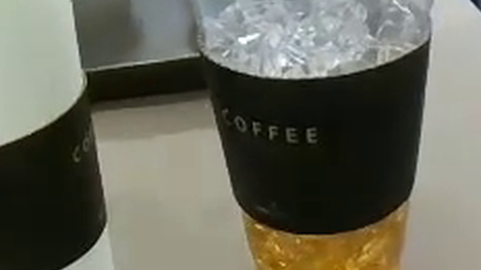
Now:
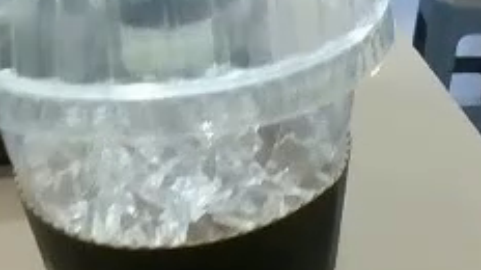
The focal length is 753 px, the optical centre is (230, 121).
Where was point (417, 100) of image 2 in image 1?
[473, 40]
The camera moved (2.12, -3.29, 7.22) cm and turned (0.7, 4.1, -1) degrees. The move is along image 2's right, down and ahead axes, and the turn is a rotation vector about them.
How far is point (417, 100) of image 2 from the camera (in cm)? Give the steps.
Same point in image 1: (473, 40)
Lens distortion: too large to triangulate
Estimated depth ≈ 41.6 cm
